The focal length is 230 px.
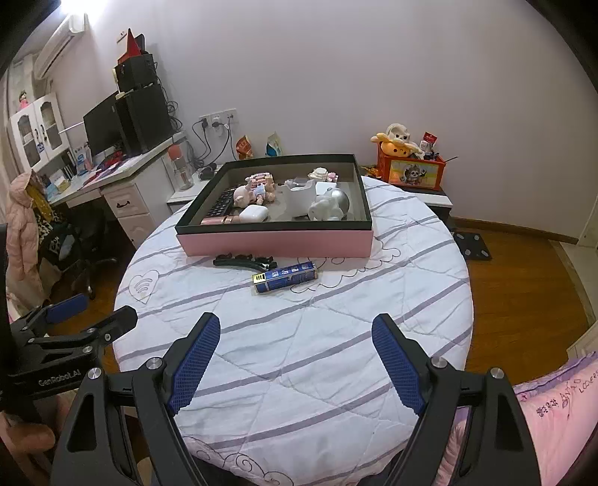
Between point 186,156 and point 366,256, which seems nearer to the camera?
point 366,256

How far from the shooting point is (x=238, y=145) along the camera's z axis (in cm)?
110.9

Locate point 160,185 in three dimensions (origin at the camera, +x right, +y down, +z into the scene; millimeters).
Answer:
(-717, -382, 1043)

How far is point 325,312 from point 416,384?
19.0 centimetres

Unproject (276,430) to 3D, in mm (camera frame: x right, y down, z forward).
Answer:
(-17, 156, 163)

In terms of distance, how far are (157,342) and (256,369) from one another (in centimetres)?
13.5

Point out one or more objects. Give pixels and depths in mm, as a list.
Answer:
- pig doll [254,193]: 404 mm
- pink box [275,243]: 305 mm
- black hair clip [245,261]: 312 mm
- blue cartridge [286,277]: 278 mm
- orange toy box [411,168]: 936 mm
- white earbud case [253,214]: 363 mm

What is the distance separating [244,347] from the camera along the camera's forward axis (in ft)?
0.757

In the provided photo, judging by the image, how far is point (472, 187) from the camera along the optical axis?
1.125 m

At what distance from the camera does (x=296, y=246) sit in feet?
1.001

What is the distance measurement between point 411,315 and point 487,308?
114.1 centimetres

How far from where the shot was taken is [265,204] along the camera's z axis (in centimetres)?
41.6

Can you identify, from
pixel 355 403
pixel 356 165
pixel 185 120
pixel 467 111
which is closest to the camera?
pixel 355 403

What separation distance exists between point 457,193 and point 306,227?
1.436 m

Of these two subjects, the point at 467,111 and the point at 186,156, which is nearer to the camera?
the point at 467,111

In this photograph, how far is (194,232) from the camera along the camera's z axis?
31.2cm

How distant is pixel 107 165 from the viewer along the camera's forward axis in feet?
3.331

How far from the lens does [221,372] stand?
211 mm
